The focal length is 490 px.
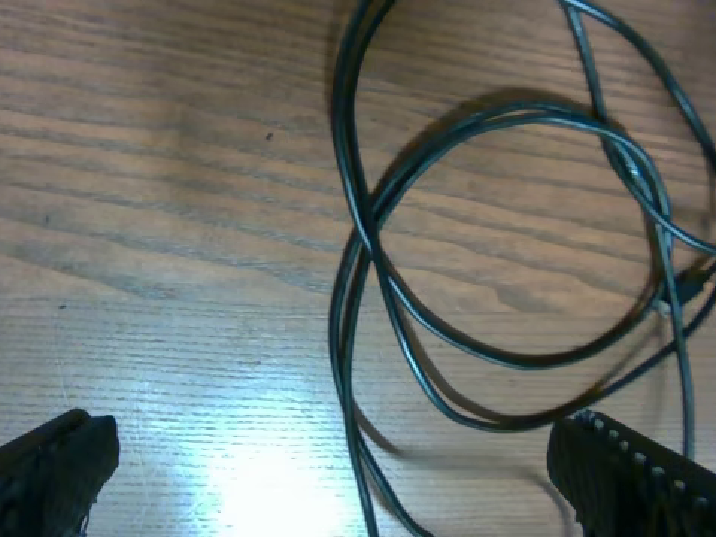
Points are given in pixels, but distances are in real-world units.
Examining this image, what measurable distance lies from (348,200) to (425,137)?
0.045 metres

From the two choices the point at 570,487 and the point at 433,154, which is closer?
the point at 570,487

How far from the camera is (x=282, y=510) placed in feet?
0.750

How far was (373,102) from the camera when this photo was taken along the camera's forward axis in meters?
0.208

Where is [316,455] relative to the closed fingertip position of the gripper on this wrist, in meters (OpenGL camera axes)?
(-0.014, -0.055, -0.133)

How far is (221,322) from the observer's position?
20.9 cm

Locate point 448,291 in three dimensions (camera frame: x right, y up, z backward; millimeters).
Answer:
(42, -11, -230)

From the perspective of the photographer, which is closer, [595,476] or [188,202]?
[595,476]

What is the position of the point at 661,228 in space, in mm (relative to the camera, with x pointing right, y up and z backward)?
(149, 19, -243)

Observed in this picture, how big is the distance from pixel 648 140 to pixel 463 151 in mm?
97

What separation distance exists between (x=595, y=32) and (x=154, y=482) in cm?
28.7

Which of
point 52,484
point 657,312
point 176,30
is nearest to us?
point 52,484

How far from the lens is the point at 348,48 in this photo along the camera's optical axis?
0.660 feet

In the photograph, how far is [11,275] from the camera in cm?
18.7

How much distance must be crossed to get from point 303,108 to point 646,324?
0.205 meters

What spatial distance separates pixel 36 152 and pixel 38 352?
81mm

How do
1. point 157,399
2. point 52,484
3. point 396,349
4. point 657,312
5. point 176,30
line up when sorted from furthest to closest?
point 657,312
point 396,349
point 157,399
point 176,30
point 52,484

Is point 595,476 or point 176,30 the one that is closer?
point 595,476

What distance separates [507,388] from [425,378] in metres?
0.053

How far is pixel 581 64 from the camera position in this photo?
22.7cm

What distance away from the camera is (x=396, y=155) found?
21.4cm

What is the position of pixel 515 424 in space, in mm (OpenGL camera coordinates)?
(79, -79, -248)

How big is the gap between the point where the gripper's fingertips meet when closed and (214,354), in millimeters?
129

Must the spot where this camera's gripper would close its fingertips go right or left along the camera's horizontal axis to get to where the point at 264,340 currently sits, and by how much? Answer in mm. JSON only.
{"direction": "left", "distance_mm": 36}

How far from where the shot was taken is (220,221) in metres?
0.202

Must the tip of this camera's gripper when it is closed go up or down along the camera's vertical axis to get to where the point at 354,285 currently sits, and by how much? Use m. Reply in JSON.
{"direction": "up", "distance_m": 0.026}

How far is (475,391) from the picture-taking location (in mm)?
241
